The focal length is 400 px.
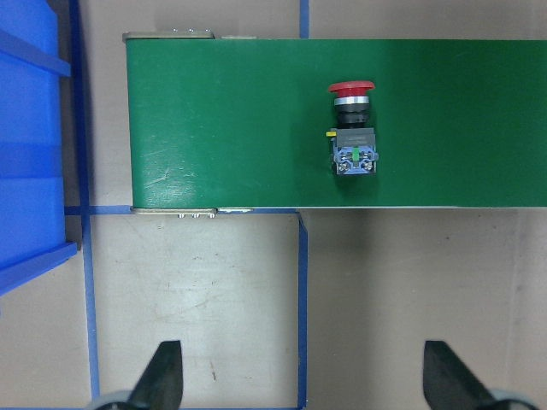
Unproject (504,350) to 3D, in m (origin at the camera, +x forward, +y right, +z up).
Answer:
(0.458, 0.265, -0.167)

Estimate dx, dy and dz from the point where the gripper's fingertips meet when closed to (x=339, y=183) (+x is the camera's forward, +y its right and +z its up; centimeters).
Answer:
(20.3, 4.6, 7.9)

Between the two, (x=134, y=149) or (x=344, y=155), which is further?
(x=134, y=149)

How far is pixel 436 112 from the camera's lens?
1.173 ft

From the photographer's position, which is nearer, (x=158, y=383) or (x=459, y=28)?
(x=158, y=383)

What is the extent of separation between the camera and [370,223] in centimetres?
44.0

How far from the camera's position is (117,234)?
439mm

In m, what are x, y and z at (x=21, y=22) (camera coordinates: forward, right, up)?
(0.341, -0.220, 0.159)

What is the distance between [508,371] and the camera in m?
0.461

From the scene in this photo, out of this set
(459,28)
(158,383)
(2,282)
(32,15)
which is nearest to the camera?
(158,383)

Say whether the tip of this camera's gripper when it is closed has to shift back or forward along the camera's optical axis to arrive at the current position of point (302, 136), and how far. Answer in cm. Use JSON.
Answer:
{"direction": "forward", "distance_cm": 19.9}

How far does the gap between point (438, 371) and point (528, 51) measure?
33.9 centimetres

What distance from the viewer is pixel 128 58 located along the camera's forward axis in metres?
0.352

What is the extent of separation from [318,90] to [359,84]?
0.037 meters

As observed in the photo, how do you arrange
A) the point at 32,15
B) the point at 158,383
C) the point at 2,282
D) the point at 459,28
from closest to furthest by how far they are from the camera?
1. the point at 158,383
2. the point at 2,282
3. the point at 32,15
4. the point at 459,28

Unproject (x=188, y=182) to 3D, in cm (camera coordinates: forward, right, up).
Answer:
(36.3, -8.0, 2.2)

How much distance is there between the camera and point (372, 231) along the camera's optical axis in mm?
441

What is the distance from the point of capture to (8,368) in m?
0.456

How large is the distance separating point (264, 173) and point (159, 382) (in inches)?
10.23

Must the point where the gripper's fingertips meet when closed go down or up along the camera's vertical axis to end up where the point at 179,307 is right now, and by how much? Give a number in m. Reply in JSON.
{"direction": "down", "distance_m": 0.056}

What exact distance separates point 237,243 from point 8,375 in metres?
0.309

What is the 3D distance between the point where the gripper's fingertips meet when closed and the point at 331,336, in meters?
0.312

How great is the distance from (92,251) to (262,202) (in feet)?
0.700

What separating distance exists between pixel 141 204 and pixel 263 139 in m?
0.127

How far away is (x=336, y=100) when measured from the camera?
350 mm

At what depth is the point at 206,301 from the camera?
449 millimetres

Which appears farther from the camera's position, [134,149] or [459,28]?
[459,28]
